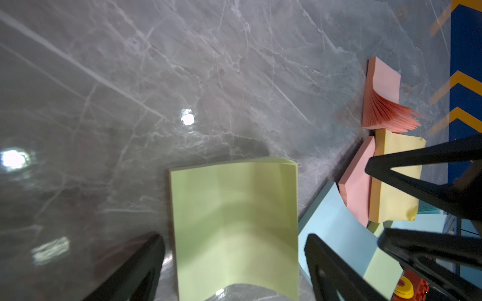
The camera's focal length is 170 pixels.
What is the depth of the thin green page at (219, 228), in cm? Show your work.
Physical span ≈ 7.2 cm
Edge pixels: (174, 229), (297, 228)
Apparent span = √((297 - 174)² + (229 - 228)²) = 123 px
Depth = focal length × physical span / apparent span = 170 × 7.2 / 123 = 10.0 cm
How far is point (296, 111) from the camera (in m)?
0.146
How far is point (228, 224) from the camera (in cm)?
10.5
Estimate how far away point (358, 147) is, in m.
0.202
